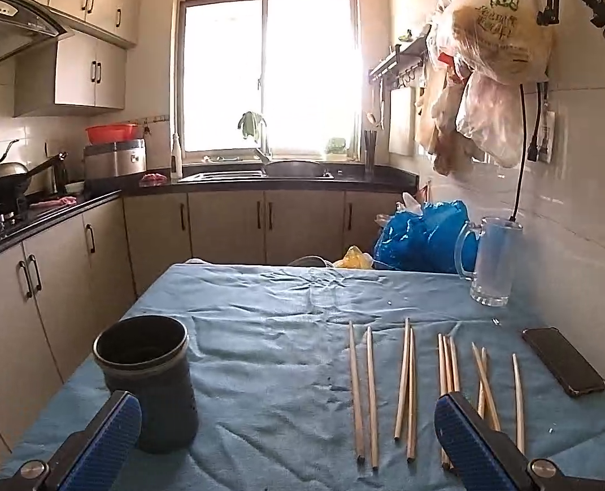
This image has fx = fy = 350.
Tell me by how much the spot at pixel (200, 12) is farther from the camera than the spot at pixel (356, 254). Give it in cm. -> 89
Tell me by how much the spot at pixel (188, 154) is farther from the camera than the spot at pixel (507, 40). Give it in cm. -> 164
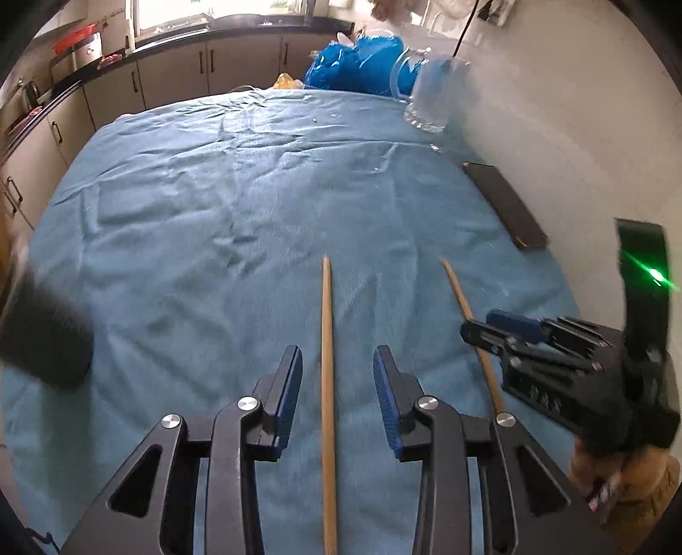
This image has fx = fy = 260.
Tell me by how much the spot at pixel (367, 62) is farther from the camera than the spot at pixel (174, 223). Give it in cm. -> 28
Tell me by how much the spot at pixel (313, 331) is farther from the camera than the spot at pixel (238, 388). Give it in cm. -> 3
